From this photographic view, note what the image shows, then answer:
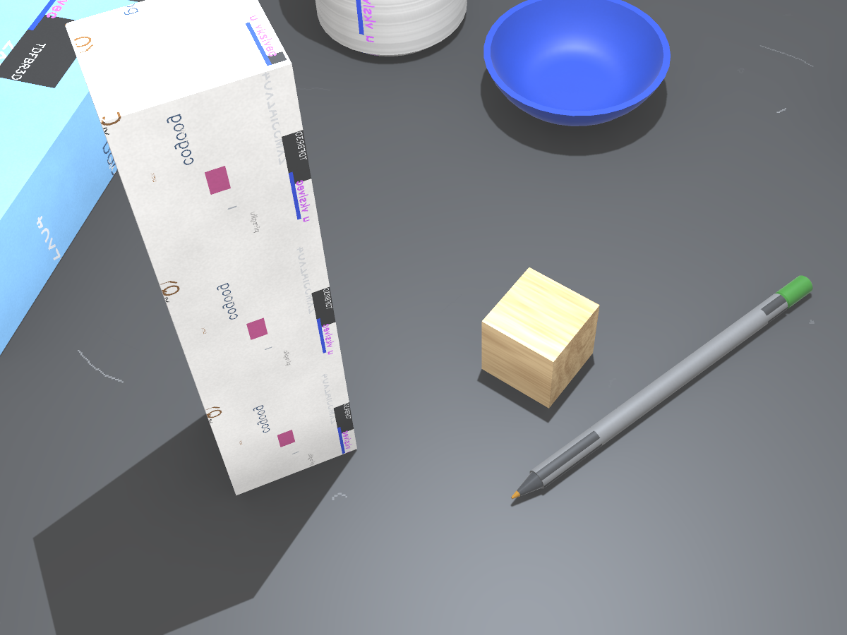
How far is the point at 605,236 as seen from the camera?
47.1 centimetres

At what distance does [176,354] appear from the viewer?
1.458 ft

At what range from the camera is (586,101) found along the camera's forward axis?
0.513 meters

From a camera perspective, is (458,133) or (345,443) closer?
(345,443)

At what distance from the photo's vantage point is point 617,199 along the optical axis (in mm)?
483

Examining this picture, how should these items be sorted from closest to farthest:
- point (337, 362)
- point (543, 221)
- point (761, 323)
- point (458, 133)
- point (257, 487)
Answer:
point (337, 362)
point (257, 487)
point (761, 323)
point (543, 221)
point (458, 133)

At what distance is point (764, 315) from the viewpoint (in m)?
0.436

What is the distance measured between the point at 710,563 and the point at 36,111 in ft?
1.014

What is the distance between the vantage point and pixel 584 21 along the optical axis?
53.0 cm

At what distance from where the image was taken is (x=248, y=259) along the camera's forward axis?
315 millimetres

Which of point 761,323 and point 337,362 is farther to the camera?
point 761,323

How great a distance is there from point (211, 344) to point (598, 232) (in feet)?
0.642

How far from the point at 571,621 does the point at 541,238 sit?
0.163 metres

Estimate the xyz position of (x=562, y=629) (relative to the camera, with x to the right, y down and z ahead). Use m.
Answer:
(0.045, 0.101, 0.373)

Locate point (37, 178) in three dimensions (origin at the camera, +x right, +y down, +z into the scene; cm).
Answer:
(-14.9, -5.4, 44.5)

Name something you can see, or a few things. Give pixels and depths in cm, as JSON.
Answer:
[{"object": "bowl", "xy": [577, 58], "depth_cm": 53.0}, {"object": "pen", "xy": [663, 386], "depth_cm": 41.8}]

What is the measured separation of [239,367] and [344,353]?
0.309ft

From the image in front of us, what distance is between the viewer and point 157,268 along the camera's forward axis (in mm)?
304
